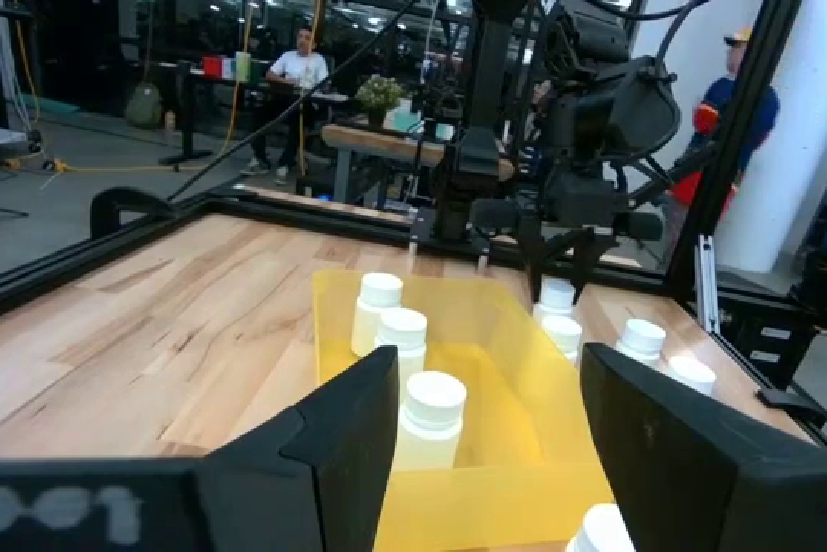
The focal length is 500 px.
Cutting away the image from the bottom up, is the bottle seen at column 432, row 411 gone before the cap seen at column 380, row 292?

yes

If rows were numbered upward starting from the bottom edge, which of the bottle seen at column 432, row 411 or the cap seen at column 380, row 292 would be in a lower-numbered row?

the bottle

To bring the camera into contact with one of the cap seen at column 380, row 292 or the bottle seen at column 432, row 411, which needs less travel?

the bottle

To back off from the cap seen at column 380, row 292, should the gripper head right or left in the camera's view?

right

A gripper heading camera-left to come level with the cap seen at column 380, row 292 halts here. Which error is this, overshot or stopped short?

stopped short

